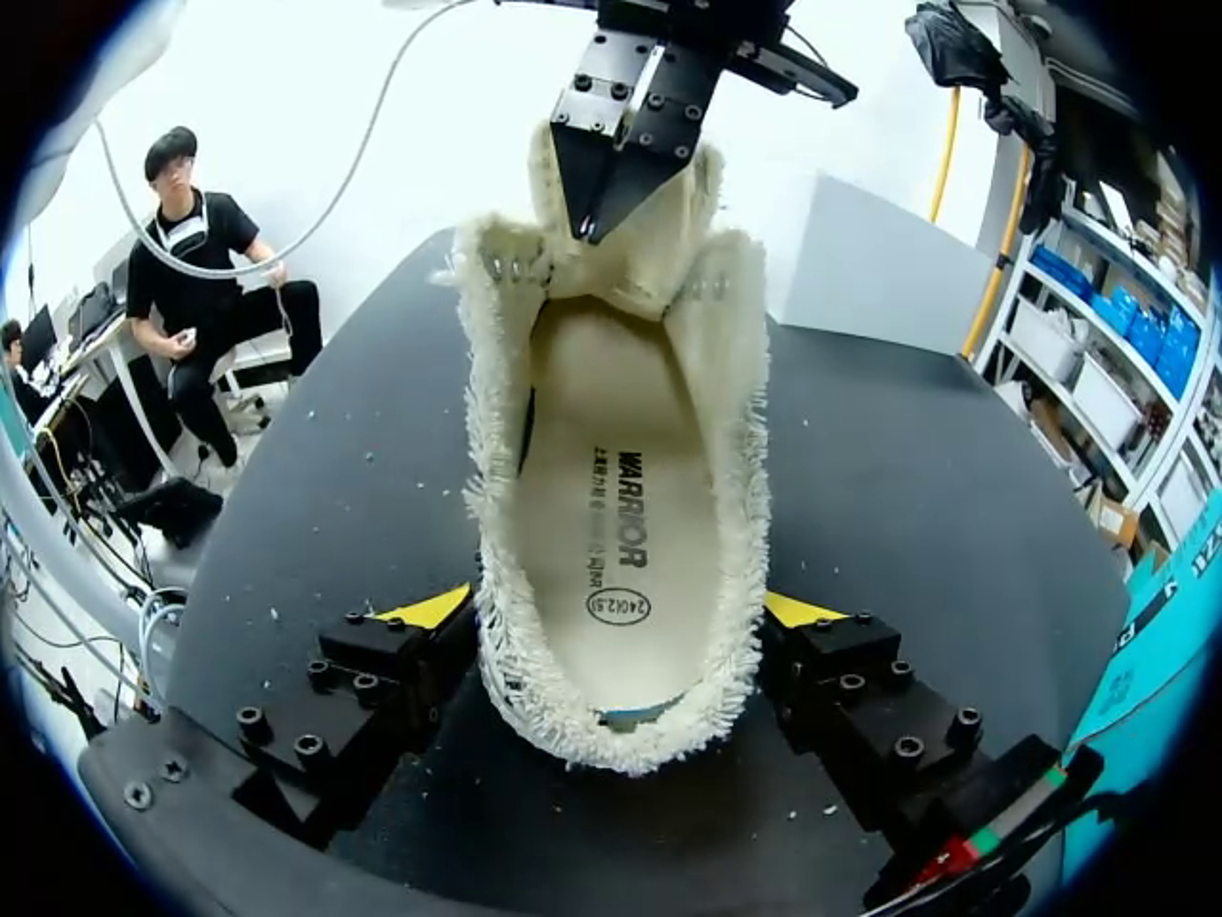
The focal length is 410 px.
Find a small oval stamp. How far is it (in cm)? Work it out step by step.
Position in the image: (617, 604)
Edge pixels: (587, 606), (650, 606)
Apparent span = 650 - 587 = 63 px
Physical span ≈ 1.7 cm
Distance from the camera = focal length × physical span / apparent span = 410 × 1.7 / 63 = 11.1 cm
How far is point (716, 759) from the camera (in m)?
0.091
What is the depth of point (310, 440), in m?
0.170
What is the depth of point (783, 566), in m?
0.144
